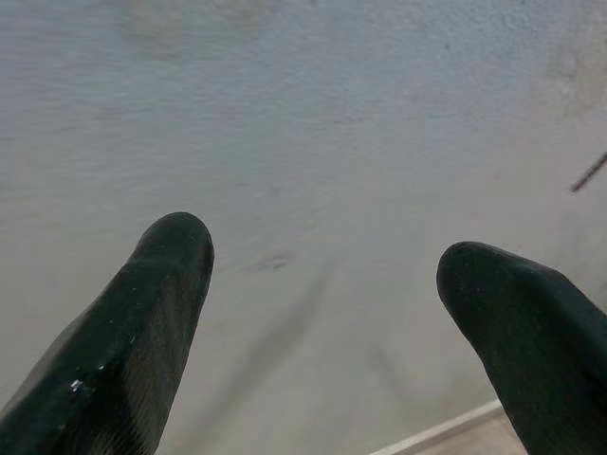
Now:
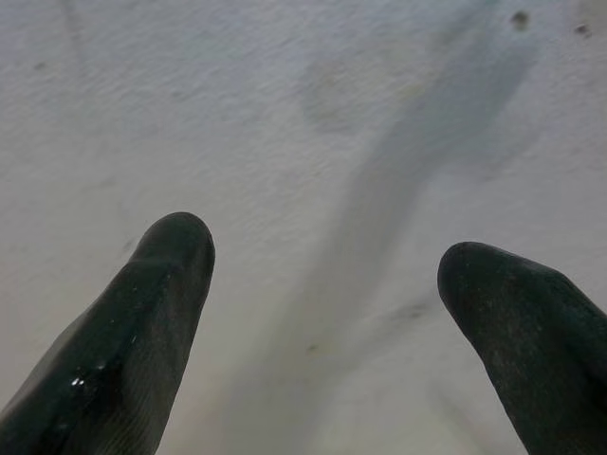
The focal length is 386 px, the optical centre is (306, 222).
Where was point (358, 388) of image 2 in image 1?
[232, 348]
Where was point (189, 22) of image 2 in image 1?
out of view
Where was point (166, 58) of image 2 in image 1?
out of view
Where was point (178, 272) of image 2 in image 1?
on the gripper
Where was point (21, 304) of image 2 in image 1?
out of view
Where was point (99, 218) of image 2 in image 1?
out of view
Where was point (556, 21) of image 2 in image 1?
out of view
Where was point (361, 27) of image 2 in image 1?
out of view
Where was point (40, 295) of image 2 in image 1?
out of view
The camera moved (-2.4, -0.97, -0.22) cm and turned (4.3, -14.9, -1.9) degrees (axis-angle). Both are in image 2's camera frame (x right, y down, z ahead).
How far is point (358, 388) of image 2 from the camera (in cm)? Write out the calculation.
In image 1: (232, 348)
Lens distortion: small
With the camera's turn undone = (232, 348) rotated by (-4.3, 14.9, 1.9) degrees = (328, 378)
Disparity in x = 328 - 358 = -30 px
Pixels from centre = 328 - 306 = 22 px
Depth = (focal length × move right - pixels from centre × move ahead) / disparity = (386 × (-2.4) - 22 × (-0.22)) / (-30) = (-926.4 - (-4.84)) / (-30) = -921.56 / (-30) = 30.7 cm
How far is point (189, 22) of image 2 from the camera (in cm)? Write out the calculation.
In image 1: out of view, so can't triangulate
Depth ≈ 15.3 cm
